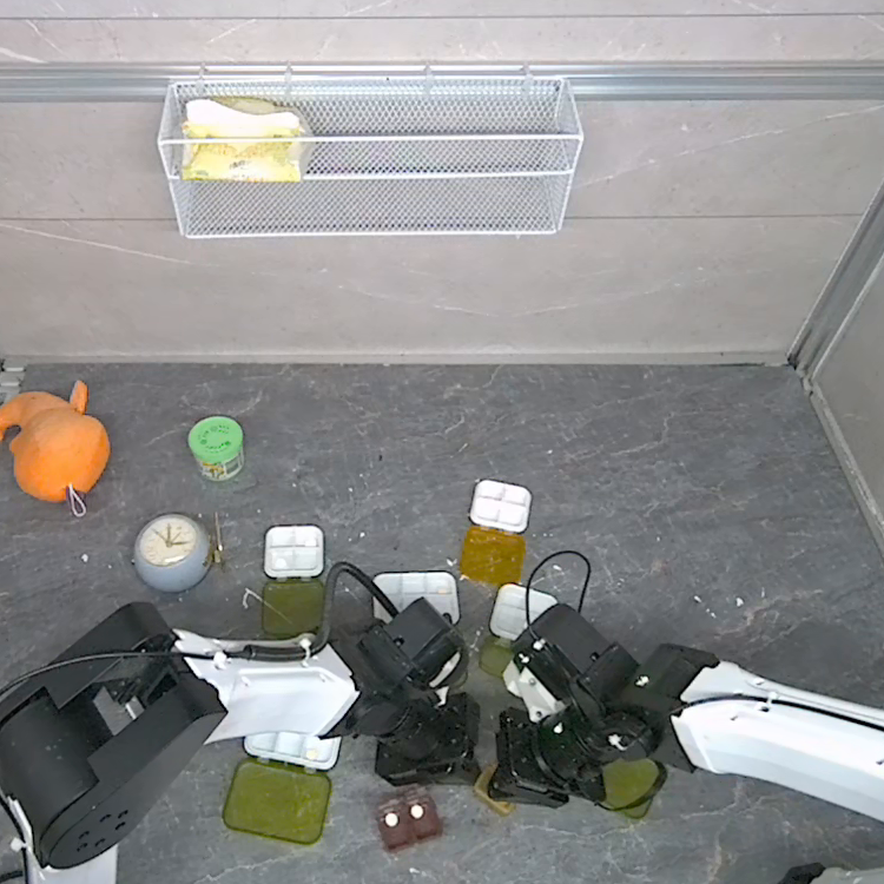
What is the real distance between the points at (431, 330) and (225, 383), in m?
0.304
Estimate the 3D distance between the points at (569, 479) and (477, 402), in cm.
16.9
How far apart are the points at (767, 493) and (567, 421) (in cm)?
26.4
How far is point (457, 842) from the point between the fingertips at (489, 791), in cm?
5.7
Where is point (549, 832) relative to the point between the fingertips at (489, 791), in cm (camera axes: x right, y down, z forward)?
5.9, 4.2, 0.5
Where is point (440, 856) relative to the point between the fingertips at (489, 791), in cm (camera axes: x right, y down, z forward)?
-4.9, 5.8, -0.8
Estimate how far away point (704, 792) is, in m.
0.855
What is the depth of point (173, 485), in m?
1.100
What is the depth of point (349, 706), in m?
0.651
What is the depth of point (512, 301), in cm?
119.3
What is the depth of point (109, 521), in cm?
106.3
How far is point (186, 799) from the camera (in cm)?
85.4
